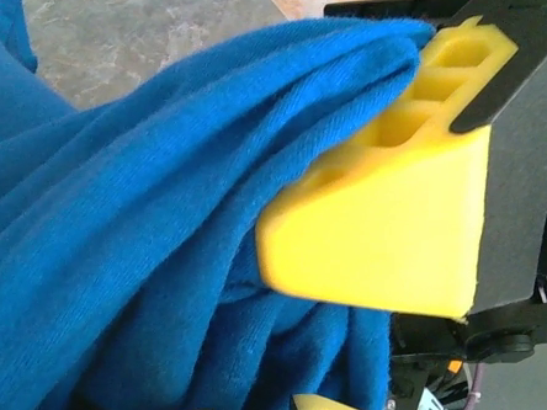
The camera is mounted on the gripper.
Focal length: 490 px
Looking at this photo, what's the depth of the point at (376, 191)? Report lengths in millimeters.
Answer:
78 mm
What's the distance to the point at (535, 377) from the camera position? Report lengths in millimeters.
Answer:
607 mm
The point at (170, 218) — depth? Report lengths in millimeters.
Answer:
73 mm
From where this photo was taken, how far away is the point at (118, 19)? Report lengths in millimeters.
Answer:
437 mm
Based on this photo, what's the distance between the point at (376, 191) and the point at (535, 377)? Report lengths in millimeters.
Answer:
652 mm
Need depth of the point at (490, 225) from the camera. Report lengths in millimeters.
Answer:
85 mm
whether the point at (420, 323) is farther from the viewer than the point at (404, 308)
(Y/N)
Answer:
Y
